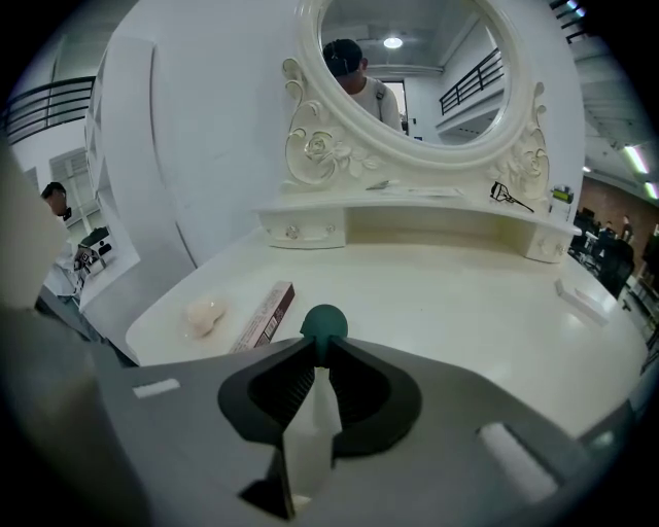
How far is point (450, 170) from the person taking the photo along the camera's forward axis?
239mm

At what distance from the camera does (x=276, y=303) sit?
0.153m

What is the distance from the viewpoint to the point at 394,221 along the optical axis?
1.087 ft

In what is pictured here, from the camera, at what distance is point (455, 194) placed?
0.205 metres

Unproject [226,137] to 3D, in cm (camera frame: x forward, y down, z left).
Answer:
(35.3, -37.6, 30.8)

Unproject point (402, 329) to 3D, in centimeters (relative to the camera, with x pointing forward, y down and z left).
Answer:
(13.2, 6.7, -7.2)

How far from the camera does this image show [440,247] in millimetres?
254

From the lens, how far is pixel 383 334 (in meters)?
0.132

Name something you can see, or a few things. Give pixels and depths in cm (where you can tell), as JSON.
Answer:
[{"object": "pale round puff", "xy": [204, 316], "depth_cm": 14.0}, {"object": "slim pink box", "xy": [265, 316], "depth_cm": 13.8}, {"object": "oval mirror", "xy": [412, 73]}]

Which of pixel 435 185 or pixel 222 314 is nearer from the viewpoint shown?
pixel 222 314

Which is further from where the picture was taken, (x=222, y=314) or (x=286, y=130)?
(x=286, y=130)

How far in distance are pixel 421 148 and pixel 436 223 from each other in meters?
0.165

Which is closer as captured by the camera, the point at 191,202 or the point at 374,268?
the point at 374,268

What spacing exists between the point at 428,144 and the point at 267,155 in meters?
0.387

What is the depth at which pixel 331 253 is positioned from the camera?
273 millimetres

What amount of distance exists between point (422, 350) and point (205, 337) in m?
0.222

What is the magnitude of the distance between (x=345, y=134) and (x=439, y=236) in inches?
11.49

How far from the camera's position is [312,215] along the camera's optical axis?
0.840 feet
